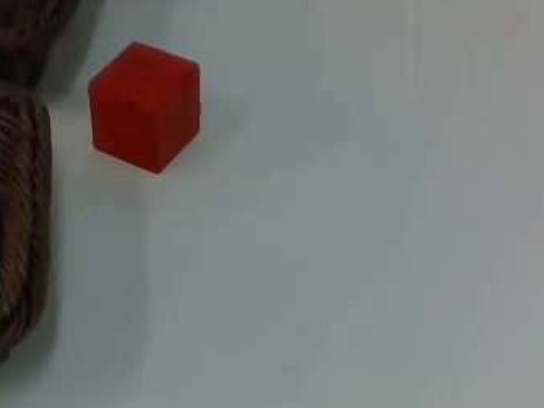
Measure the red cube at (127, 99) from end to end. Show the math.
Real size ~ 7.3 cm
Endpoints: (89, 85), (198, 126)
Size in pixels = sqrt((198 - 89)**2 + (126 - 85)**2) = 116 px
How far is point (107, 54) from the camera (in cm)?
67.8
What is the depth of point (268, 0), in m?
0.709
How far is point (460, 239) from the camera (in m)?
0.544
